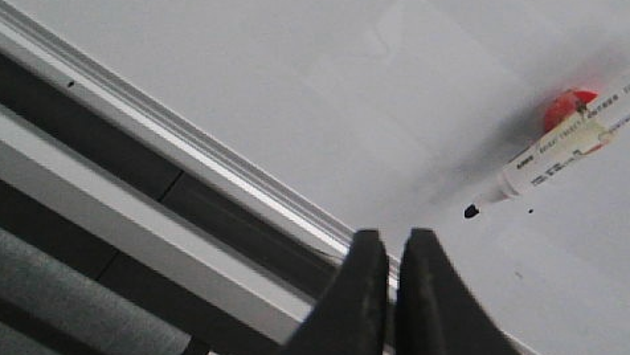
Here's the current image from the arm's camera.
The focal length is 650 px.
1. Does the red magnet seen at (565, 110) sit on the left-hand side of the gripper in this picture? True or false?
False
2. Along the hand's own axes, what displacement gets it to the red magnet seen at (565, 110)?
Right by 2.7 inches, down by 1.1 inches, forward by 5.7 inches
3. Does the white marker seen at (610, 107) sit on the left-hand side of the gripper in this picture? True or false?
False
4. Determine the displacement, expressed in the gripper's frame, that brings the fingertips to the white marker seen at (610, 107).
Right by 3.3 inches, down by 0.8 inches, forward by 5.2 inches
